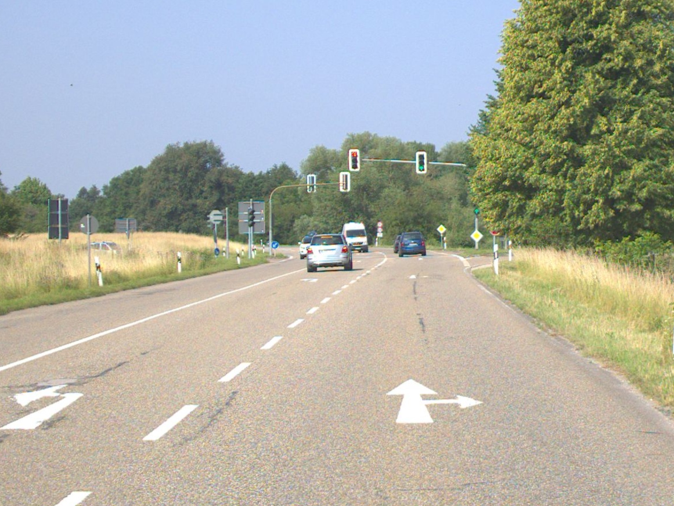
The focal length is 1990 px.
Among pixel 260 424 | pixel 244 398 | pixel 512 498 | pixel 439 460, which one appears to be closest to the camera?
pixel 512 498

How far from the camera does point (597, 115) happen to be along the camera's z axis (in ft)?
247

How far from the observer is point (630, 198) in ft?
245

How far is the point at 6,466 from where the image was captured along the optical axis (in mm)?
13068

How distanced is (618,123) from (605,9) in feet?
14.8

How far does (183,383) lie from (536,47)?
5921 cm

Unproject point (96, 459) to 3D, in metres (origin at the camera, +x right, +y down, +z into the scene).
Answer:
(-1.62, 1.38, 13.43)

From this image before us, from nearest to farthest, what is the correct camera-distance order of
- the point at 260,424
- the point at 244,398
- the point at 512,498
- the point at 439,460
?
the point at 512,498 < the point at 439,460 < the point at 260,424 < the point at 244,398

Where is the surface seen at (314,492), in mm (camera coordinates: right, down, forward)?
(-131, 1380, 11553)

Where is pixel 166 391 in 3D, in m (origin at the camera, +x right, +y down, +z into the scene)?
(-1.63, 1.32, 19.07)

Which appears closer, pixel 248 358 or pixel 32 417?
pixel 32 417

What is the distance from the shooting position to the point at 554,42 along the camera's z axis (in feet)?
253

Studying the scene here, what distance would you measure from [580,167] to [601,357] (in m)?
53.2

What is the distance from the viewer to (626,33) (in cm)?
7601

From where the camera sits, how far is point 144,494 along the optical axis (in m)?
11.5

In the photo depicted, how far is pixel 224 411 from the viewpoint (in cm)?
1696

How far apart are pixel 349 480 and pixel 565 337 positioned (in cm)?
1548

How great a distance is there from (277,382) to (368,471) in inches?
292

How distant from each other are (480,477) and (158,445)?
116 inches

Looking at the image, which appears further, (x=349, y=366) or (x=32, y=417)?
(x=349, y=366)

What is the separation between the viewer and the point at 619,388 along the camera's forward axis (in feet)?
61.3

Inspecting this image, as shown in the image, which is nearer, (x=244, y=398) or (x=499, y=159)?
(x=244, y=398)

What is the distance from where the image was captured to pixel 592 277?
4711cm
